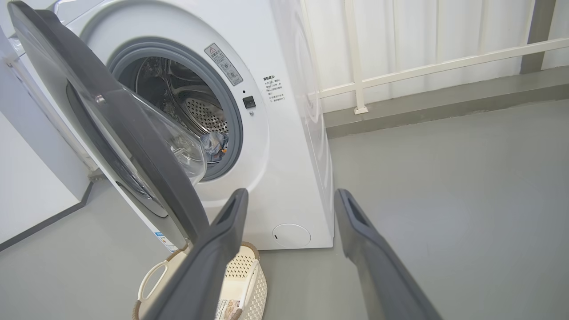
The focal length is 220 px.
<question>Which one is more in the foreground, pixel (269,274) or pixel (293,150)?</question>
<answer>Pixel (293,150)</answer>
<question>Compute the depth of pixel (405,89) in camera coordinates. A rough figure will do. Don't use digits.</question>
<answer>One hundred eleven centimetres</answer>
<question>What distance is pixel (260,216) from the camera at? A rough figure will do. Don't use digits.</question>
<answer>Fifty-five centimetres</answer>
